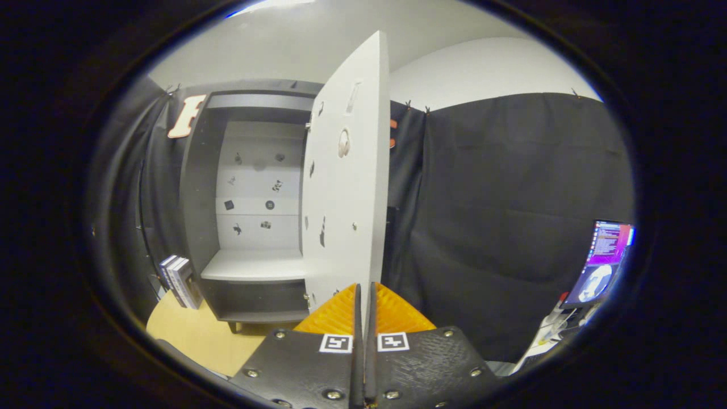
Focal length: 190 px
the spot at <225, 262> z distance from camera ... 492 millimetres
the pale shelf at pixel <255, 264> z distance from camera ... 533 millimetres
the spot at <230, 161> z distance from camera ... 569 millimetres
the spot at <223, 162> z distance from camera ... 553 millimetres
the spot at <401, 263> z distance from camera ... 1059 millimetres
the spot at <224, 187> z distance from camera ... 572 millimetres
